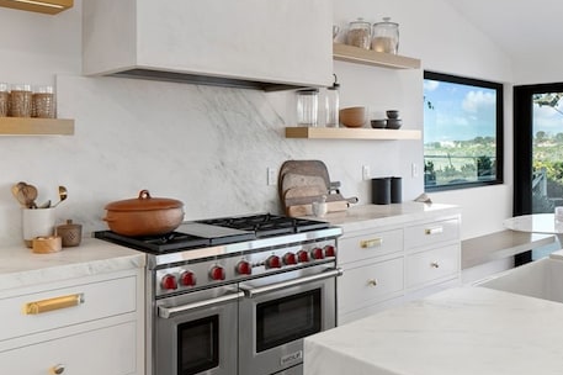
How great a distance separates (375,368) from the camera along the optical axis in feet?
3.62

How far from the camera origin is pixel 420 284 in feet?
12.5

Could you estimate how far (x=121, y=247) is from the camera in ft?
8.54

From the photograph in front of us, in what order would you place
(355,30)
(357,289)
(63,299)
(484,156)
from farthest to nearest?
(484,156) → (355,30) → (357,289) → (63,299)

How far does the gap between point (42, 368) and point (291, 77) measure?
185 centimetres

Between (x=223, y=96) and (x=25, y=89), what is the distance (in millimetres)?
1150

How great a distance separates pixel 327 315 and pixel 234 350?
0.65m

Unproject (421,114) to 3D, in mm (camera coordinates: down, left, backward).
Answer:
(-619, -1188, -4764)

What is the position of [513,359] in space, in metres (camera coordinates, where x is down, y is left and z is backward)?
(0.34, -0.46, -1.11)

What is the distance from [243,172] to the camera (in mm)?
3495

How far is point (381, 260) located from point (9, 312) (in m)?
2.14

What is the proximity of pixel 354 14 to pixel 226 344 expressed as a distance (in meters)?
2.60

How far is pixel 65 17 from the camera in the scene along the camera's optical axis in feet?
9.23

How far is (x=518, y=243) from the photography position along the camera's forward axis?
5177 millimetres

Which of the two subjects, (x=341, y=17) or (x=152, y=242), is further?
(x=341, y=17)

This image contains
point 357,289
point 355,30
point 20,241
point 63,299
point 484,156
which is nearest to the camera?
point 63,299

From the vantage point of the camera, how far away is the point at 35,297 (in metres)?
2.16

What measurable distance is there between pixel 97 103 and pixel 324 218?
1481 millimetres

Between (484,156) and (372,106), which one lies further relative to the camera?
(484,156)

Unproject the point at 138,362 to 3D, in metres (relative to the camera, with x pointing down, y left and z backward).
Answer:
(0.75, 0.61, -2.47)

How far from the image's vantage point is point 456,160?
535cm

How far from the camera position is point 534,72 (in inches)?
220

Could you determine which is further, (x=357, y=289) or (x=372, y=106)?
(x=372, y=106)
